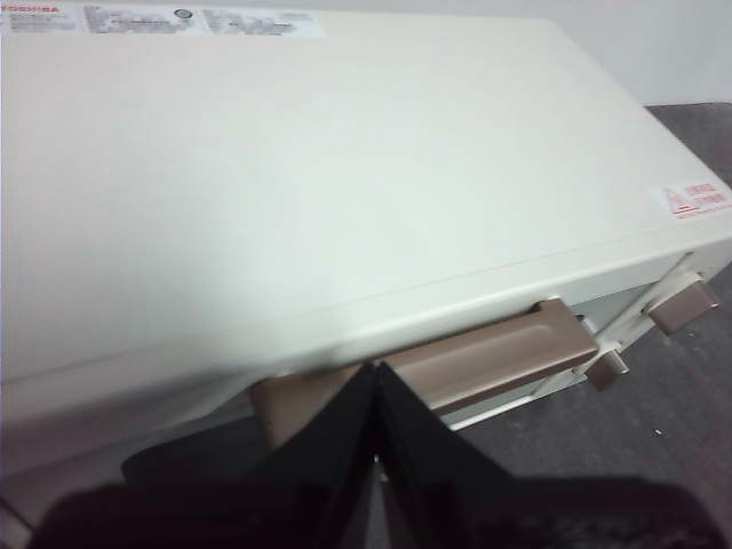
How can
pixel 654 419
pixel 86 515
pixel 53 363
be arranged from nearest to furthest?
pixel 86 515
pixel 53 363
pixel 654 419

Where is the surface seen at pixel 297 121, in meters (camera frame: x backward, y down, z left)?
(-0.235, -0.069, 0.035)

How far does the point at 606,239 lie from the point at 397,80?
13.5cm

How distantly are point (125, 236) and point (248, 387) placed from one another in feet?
0.215

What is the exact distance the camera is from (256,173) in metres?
0.207

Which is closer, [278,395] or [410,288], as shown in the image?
[278,395]

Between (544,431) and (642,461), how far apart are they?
0.081m

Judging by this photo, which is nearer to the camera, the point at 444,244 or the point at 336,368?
the point at 336,368

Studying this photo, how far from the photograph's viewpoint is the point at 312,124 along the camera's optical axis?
0.773 ft

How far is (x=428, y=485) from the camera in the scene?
0.072m

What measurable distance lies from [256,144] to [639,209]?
180 mm

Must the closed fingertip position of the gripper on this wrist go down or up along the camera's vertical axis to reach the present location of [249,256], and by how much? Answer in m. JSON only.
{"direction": "up", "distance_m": 0.036}

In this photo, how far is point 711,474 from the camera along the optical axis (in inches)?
16.31

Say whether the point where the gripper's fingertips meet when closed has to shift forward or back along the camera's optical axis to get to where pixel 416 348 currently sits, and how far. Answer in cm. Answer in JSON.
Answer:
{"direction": "forward", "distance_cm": 6.2}

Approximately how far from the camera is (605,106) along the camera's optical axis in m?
0.309

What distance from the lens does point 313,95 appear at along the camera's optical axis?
250mm

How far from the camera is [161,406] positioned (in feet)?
0.502

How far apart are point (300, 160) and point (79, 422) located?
12.6 cm

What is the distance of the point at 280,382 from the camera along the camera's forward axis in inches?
6.44

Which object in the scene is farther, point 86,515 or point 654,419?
point 654,419

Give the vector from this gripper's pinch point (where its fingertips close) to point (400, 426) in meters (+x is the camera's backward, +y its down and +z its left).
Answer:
(0.028, -0.002, -0.004)

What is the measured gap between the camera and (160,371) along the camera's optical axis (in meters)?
0.148

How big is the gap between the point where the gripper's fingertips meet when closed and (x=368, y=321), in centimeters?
5.2

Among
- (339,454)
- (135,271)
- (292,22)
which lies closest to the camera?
(339,454)

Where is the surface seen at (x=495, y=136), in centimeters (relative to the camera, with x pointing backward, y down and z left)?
(-26.3, -7.0, -6.1)

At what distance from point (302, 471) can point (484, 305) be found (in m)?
0.125

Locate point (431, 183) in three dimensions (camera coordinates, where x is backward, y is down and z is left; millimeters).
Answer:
(-228, -40, -25)
